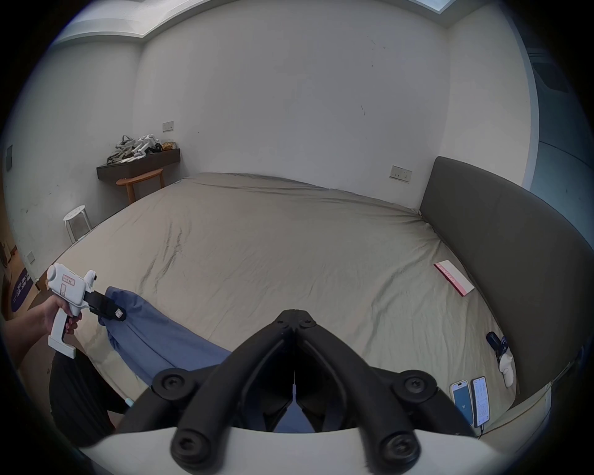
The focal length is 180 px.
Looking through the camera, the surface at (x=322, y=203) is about 104 cm away.
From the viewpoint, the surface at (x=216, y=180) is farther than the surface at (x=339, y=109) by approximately 21 cm.
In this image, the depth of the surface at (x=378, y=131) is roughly 103 cm.
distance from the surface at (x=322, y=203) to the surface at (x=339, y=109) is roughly 72 cm
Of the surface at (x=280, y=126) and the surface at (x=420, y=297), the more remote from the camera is the surface at (x=280, y=126).
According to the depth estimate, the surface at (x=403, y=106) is 88 cm from the camera.
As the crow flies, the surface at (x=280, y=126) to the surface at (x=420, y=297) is 135 cm.
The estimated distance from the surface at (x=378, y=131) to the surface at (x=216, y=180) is 127 cm.
